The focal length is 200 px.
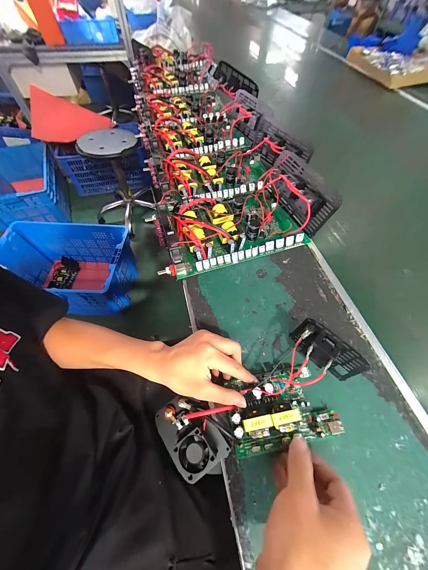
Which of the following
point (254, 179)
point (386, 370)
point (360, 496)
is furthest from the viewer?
point (254, 179)

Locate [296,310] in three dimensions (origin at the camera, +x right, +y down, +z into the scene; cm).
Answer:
(14.4, 4.5, 35.8)

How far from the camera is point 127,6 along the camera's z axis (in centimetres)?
118.5

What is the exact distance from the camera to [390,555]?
21.5cm

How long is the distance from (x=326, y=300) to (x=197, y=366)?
260mm

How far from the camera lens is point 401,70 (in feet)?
2.671

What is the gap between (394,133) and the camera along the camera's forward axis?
3.112 ft

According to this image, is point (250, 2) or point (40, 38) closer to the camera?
point (40, 38)

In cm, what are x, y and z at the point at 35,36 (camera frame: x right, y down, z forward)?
(-91.4, -127.2, 105.9)

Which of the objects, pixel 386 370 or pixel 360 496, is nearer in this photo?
pixel 360 496

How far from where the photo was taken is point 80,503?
283mm

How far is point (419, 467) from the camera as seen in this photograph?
0.825 ft

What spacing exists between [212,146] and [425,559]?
2.682 feet

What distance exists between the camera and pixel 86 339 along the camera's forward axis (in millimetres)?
312

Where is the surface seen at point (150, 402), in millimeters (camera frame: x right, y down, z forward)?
(-142, 261, 447)

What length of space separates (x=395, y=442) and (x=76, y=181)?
198.1 cm

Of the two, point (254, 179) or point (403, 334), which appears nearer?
point (254, 179)

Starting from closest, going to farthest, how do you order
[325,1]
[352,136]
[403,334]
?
[403,334] < [352,136] < [325,1]

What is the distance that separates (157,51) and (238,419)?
1.447m

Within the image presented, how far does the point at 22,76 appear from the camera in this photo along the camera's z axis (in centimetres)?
111.7

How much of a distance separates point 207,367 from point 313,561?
0.560 feet

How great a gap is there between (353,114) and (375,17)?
169.7cm

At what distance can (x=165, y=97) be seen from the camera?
29.69 inches
